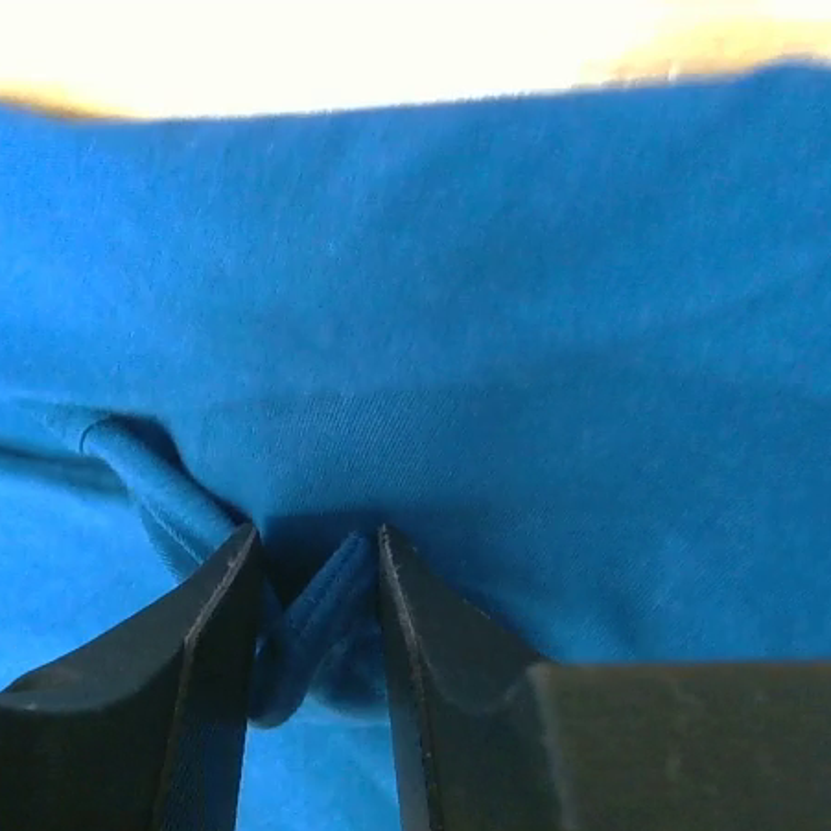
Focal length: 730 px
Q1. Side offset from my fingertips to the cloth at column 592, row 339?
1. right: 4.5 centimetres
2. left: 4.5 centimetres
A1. 1.

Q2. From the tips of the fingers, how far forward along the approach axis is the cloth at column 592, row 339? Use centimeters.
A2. 0.5 centimetres

